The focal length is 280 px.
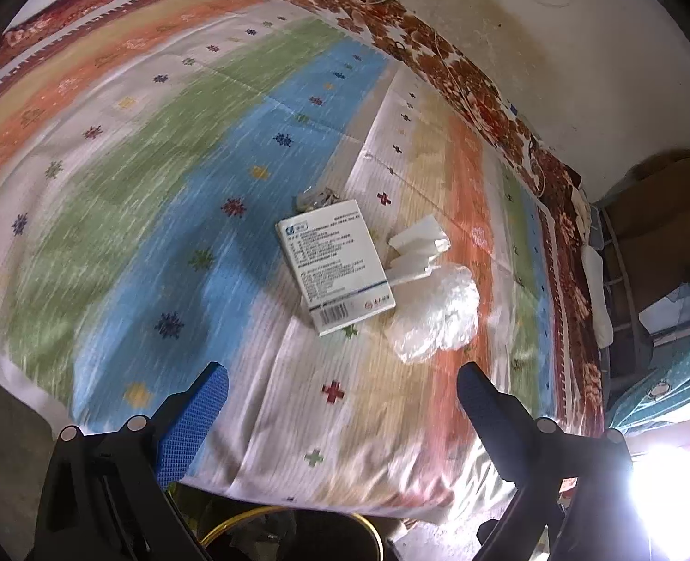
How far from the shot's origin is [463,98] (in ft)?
2.278

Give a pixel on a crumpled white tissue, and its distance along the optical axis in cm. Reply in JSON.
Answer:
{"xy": [419, 246], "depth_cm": 28.1}

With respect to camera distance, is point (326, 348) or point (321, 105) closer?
point (326, 348)

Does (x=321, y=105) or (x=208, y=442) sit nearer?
(x=208, y=442)

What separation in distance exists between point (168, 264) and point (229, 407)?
12.2 cm

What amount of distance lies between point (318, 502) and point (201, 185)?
31.3 centimetres

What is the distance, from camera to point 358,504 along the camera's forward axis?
217mm

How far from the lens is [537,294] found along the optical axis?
529 mm

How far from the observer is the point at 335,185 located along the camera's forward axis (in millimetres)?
309

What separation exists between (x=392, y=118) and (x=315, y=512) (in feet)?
1.904

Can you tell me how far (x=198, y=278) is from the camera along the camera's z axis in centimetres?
20.4

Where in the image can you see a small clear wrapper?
(314, 200)

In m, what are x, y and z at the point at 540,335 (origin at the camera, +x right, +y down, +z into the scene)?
(0.410, 0.112, 0.484)

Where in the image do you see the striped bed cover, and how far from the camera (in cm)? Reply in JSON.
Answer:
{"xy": [129, 191], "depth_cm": 19.0}

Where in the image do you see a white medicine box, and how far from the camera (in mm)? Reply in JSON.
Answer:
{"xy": [335, 267], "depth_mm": 231}

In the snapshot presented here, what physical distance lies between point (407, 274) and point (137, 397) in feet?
0.822

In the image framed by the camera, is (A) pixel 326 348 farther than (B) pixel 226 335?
Yes

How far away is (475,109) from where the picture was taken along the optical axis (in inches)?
27.98

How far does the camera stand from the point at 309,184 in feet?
0.959

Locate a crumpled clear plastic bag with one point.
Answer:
(439,313)

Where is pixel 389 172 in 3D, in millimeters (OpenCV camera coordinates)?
(61, -149, 368)

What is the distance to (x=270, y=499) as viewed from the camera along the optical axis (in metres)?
0.187
